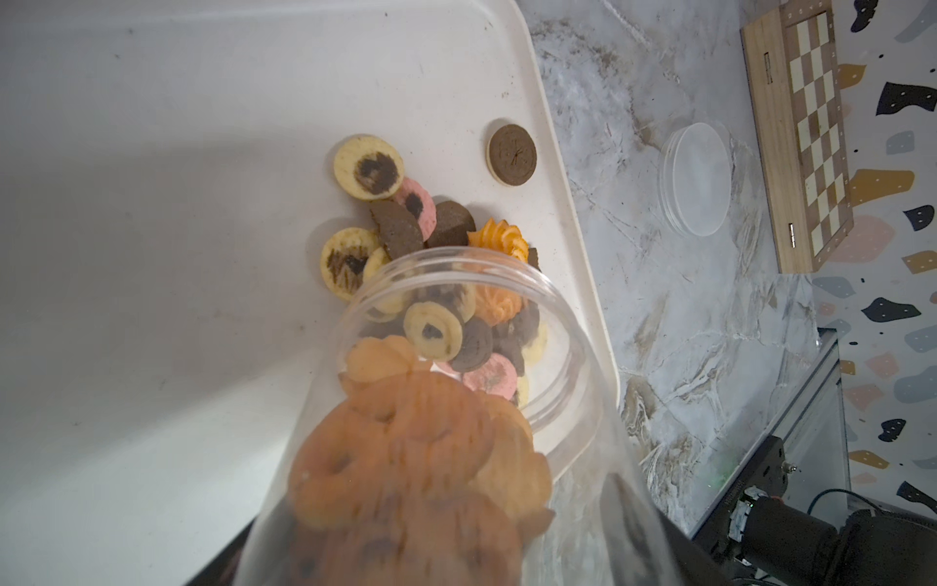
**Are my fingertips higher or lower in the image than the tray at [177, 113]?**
lower

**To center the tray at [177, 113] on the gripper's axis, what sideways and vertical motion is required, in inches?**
4.1 left; 3.7 up

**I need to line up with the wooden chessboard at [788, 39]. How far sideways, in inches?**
11.3 right

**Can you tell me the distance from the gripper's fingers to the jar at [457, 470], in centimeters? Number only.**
4.4

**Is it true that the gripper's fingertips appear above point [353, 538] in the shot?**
yes

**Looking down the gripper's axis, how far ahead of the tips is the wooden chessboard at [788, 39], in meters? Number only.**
0.294

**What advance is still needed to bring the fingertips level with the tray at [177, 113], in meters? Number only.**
0.075

